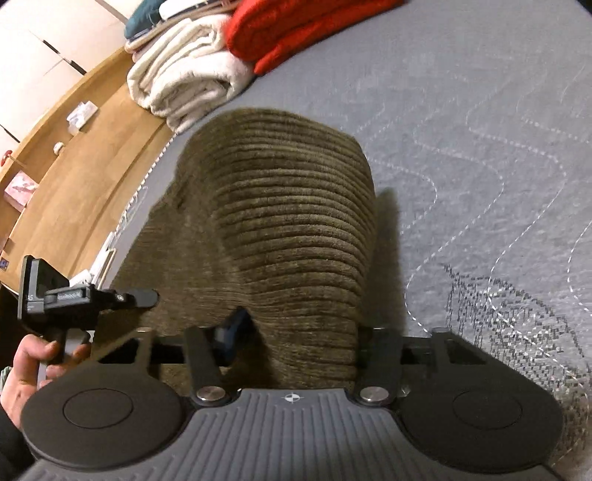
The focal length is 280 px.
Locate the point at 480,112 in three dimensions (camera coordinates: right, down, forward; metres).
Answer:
(0.200, -0.149, 0.226)

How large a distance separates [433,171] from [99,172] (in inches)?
49.81

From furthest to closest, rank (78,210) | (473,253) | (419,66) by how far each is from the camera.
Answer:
(78,210) → (419,66) → (473,253)

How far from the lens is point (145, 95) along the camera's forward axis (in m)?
1.066

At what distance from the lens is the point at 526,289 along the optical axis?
13.6 cm

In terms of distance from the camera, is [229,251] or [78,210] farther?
[78,210]

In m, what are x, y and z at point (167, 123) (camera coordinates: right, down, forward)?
(-0.638, -0.616, 1.146)

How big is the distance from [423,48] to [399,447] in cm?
54.0

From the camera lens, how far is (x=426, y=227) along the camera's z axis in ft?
0.697

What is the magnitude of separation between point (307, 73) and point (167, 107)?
0.817 meters

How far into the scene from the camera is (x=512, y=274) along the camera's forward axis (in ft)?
0.483

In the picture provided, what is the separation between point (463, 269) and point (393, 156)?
0.156m

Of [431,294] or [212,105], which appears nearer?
[431,294]

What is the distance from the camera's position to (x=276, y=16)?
648mm

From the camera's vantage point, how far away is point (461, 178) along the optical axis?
0.211m

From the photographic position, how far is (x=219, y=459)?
38 millimetres

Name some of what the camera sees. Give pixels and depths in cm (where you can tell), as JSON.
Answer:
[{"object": "mattress", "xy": [481, 148], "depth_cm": 21.0}, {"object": "cream folded blanket", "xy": [184, 81], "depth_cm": 90.1}, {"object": "wooden floor", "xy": [92, 148], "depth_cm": 92.6}, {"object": "pants", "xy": [296, 222]}]

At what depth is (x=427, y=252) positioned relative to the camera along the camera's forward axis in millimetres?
201
